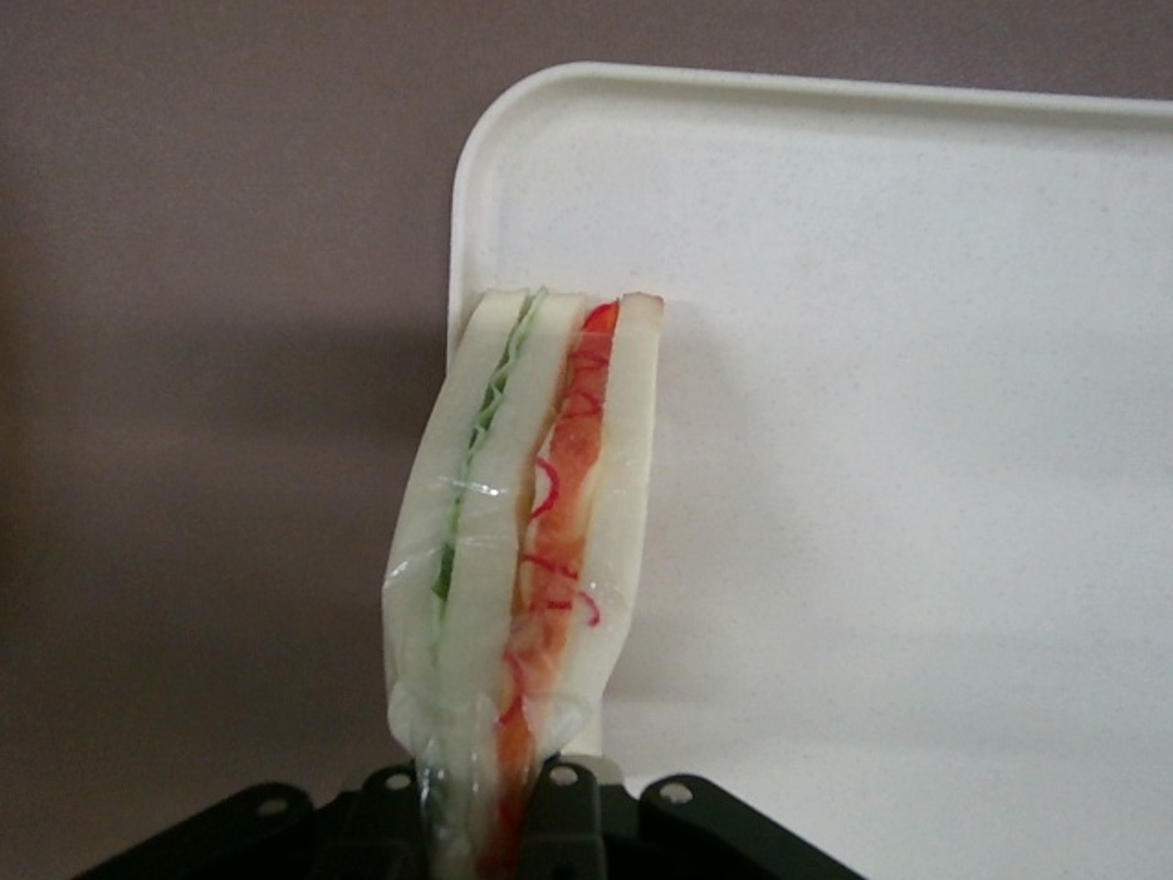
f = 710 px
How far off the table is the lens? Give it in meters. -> Approximately 0.205 metres.
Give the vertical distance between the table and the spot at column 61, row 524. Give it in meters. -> Approximately 0.000 metres.
